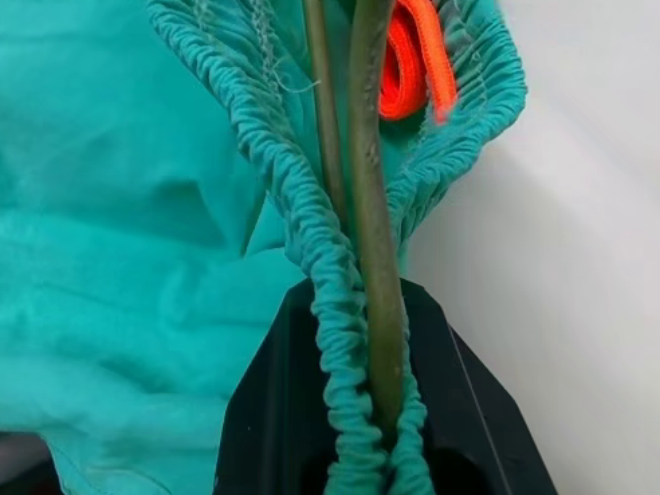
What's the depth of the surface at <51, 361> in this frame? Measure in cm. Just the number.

10.8

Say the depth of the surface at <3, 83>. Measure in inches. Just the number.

4.5

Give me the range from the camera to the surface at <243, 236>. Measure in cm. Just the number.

12.2

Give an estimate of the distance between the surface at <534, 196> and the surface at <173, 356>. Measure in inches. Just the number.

5.0

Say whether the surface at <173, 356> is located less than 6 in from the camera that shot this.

yes

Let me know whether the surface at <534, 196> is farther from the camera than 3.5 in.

yes

